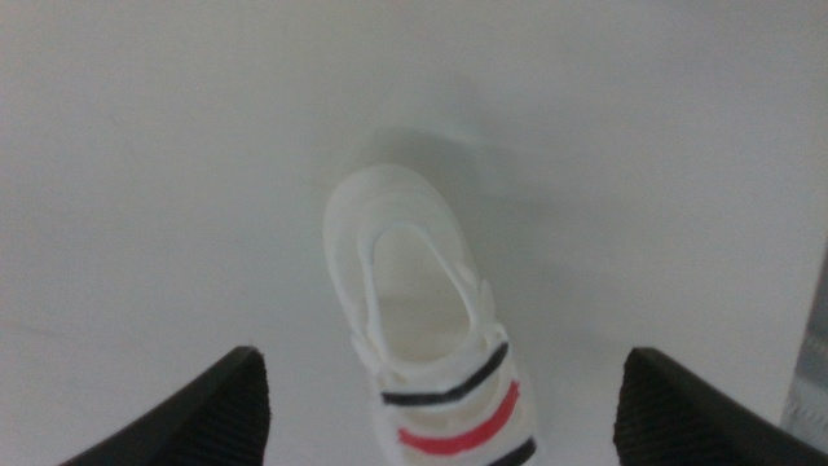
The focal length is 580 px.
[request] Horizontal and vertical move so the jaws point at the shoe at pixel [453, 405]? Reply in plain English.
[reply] Shift 0.7 centimeters to the right and 3.9 centimeters down.
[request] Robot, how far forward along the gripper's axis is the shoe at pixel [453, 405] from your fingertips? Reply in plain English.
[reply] 5.0 centimeters.
